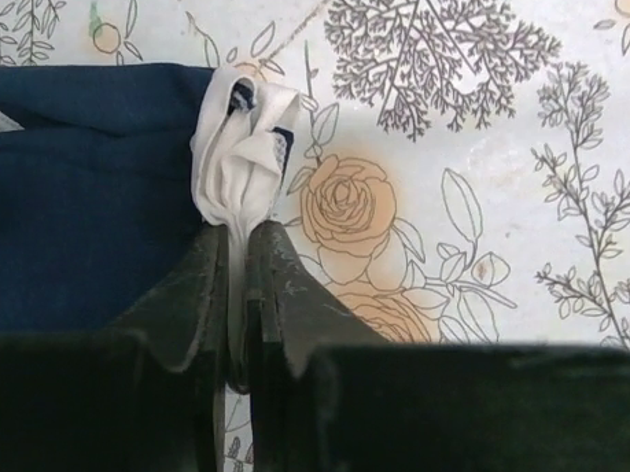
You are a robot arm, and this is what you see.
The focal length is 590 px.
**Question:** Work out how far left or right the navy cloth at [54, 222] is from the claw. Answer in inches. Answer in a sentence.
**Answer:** The off-center distance of the navy cloth at [54, 222] from the gripper centerline is 2.1 inches to the left.

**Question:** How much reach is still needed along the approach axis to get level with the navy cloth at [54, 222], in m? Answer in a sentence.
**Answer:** In the pointing direction, the distance still to close between the jaws and the navy cloth at [54, 222] is 0.009 metres.

